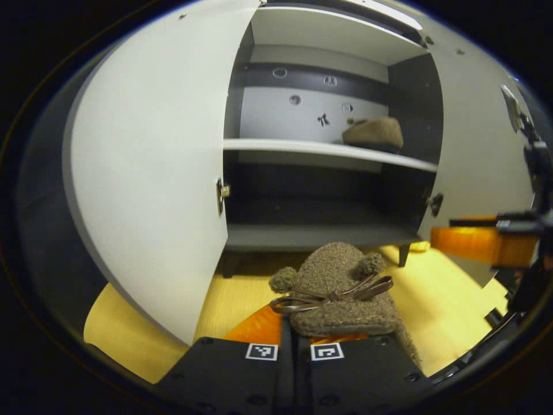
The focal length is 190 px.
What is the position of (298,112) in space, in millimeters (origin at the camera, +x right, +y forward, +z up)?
(61, 493, 332)

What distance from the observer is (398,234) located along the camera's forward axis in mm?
377

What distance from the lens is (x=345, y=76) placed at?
0.434 meters

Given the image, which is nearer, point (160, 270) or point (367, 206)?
point (160, 270)

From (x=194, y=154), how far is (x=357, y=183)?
1.762ft

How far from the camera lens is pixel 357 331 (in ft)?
0.234

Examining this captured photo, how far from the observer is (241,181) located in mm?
583

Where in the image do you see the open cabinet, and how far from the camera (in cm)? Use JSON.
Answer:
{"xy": [323, 146], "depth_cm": 28.7}

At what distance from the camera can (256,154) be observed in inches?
21.40

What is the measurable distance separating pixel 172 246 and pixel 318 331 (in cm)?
13.5

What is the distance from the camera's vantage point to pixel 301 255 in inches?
19.56

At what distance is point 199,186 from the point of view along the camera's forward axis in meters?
0.201

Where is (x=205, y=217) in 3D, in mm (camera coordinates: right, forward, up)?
(-93, 228, -15)

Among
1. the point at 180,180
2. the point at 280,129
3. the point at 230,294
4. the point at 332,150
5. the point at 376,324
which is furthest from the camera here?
the point at 280,129

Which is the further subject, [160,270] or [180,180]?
[180,180]

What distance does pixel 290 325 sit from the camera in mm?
87

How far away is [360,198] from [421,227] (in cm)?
26.6

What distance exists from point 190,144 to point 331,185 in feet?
1.633

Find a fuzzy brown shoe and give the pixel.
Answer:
[337,294]
